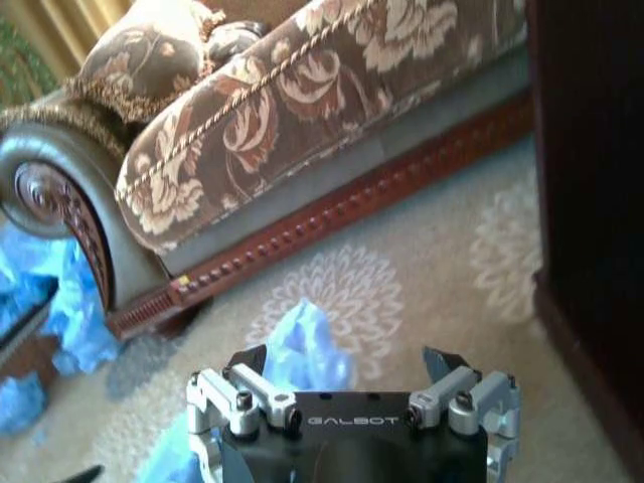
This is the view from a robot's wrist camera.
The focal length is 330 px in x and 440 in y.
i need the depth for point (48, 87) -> ~2043 mm
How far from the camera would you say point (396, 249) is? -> ~874 mm
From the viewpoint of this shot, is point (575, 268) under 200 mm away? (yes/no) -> no
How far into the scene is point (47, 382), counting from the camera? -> ~1238 mm
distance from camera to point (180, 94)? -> ~882 mm
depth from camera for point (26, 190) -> ~825 mm
